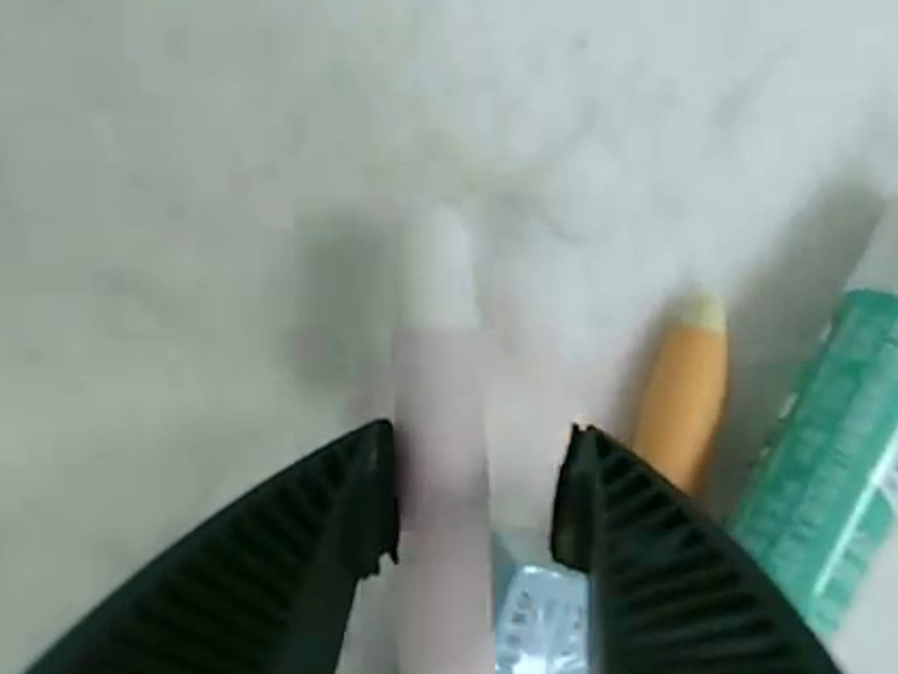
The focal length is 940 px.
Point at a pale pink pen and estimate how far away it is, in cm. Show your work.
Pixel: (443, 578)
Opposite edges: (401, 504), (487, 503)
Size in pixels = sqrt((487 - 401)**2 + (504 - 503)**2) = 86 px
Real size ~ 1.2 cm
Distance = focal length * real size / size in pixels = 940 * 1.2 / 86 = 13.1 cm
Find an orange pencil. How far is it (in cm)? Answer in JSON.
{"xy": [687, 385], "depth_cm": 15.4}
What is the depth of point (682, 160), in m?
0.158
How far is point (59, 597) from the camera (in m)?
0.144
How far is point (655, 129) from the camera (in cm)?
15.6
